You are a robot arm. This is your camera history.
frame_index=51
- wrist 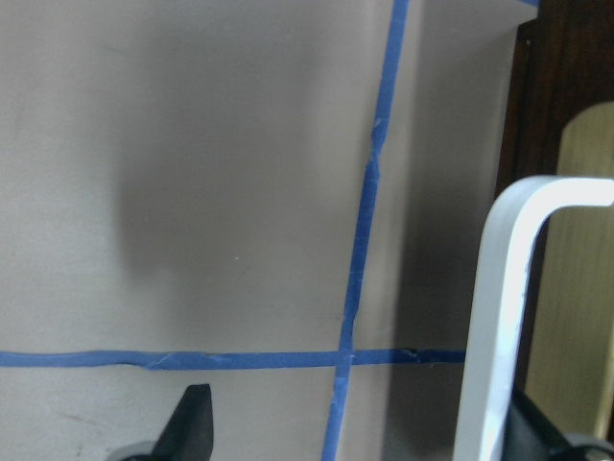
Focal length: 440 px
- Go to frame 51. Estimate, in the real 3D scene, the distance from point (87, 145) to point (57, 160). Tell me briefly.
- Straight-line distance, point (87, 145) to point (57, 160): 1.5 centimeters.
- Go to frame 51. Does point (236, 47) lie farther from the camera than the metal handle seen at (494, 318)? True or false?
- True
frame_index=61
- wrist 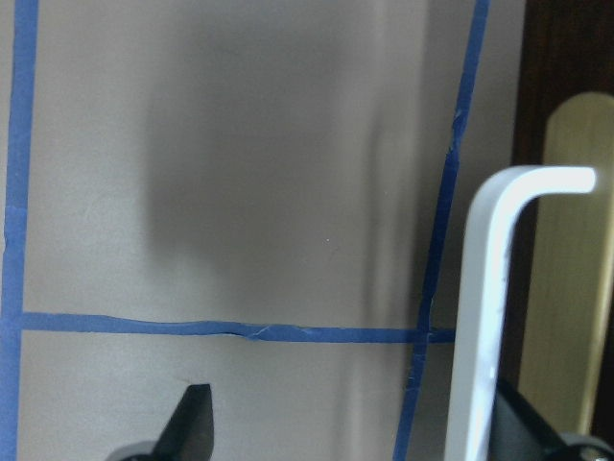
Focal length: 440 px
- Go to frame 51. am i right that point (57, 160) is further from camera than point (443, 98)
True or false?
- False
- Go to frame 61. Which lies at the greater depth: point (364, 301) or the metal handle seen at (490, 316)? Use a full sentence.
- Comparing point (364, 301) with the metal handle seen at (490, 316), the object at greater depth is point (364, 301).
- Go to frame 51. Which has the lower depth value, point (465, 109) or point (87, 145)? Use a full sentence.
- Point (465, 109) and point (87, 145) differ in depth, and the closer of them is point (87, 145).
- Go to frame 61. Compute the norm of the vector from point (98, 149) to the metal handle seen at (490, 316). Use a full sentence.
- Point (98, 149) and the metal handle seen at (490, 316) are 20.6 centimeters apart.
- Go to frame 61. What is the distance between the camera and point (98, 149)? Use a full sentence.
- Point (98, 149) sits 23.6 centimeters from the camera.
